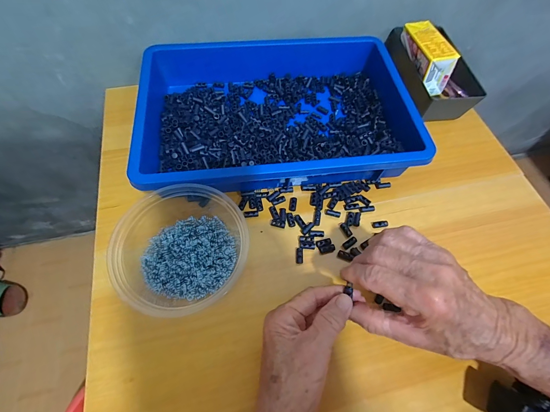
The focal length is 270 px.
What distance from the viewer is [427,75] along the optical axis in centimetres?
40.8

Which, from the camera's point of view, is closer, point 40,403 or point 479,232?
point 479,232

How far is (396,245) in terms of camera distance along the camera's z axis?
0.786 feet

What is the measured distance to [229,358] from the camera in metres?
0.28

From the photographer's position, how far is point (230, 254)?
1.006ft

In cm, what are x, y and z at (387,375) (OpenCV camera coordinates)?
(11.5, 17.3, 27.9)

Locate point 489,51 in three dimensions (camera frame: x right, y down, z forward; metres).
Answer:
(0.448, -0.324, 0.571)

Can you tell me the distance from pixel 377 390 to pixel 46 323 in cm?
85.7

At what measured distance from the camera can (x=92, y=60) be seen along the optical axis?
15.99 inches

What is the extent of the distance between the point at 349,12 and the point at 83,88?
0.44m

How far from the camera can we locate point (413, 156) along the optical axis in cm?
33.6

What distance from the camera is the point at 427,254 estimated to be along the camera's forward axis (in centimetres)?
22.9

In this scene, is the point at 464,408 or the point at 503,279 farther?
the point at 503,279

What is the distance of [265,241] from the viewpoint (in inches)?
13.44

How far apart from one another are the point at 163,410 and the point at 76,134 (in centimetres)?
49.9

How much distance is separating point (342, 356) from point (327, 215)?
164 millimetres

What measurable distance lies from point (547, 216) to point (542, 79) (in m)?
0.57

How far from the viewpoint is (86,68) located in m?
0.42

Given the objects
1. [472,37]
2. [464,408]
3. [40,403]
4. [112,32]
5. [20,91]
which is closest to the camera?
[464,408]

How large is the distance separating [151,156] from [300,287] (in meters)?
0.24

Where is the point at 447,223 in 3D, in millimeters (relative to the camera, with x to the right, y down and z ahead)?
(231, 23, 366)

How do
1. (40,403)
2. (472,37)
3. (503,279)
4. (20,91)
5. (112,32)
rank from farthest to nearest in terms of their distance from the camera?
(40,403)
(472,37)
(20,91)
(112,32)
(503,279)

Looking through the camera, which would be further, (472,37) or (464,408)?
(472,37)
